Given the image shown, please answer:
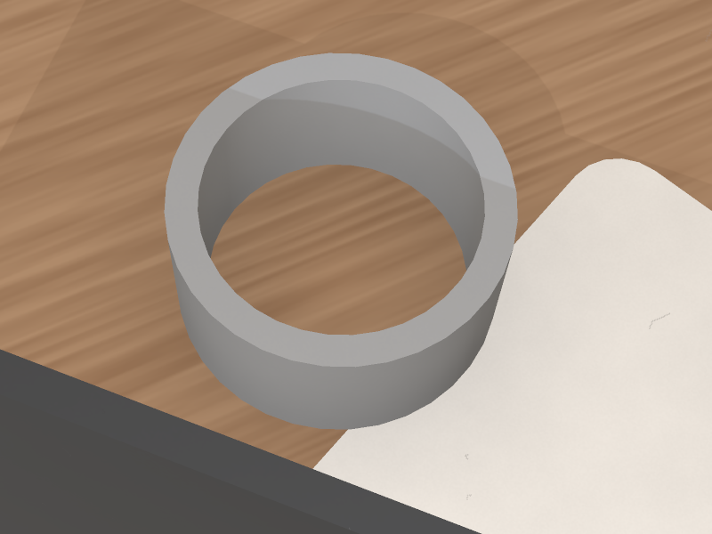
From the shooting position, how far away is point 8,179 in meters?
0.46

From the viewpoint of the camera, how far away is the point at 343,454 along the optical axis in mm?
423

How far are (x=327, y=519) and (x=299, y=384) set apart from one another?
0.16 meters

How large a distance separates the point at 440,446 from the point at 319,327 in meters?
0.05

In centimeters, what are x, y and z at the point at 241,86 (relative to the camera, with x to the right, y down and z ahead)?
(-3.1, -4.9, 41.7)

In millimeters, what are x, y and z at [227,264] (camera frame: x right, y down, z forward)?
(-38, -1, 447)

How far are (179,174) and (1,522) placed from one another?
10.7cm

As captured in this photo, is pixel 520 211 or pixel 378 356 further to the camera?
pixel 520 211

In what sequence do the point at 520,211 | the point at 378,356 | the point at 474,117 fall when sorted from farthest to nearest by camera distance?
the point at 520,211, the point at 474,117, the point at 378,356

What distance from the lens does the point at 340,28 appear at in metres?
0.48

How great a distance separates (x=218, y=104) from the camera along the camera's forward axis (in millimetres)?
414

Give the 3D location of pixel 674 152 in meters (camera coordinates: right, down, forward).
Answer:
(0.098, -0.035, 0.468)

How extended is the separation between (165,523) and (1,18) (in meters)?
0.25

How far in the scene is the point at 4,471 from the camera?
0.30 m

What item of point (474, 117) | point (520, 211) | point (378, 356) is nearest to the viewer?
point (378, 356)

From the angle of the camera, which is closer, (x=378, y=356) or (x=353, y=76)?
(x=378, y=356)

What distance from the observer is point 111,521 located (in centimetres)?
30.0

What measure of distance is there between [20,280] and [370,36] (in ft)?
0.44

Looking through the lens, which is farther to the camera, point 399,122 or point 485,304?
point 399,122

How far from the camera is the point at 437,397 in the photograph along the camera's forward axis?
1.413 feet

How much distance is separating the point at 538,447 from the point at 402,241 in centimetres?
7.4

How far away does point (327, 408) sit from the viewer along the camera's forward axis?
411 mm

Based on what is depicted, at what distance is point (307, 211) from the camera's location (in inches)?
17.94
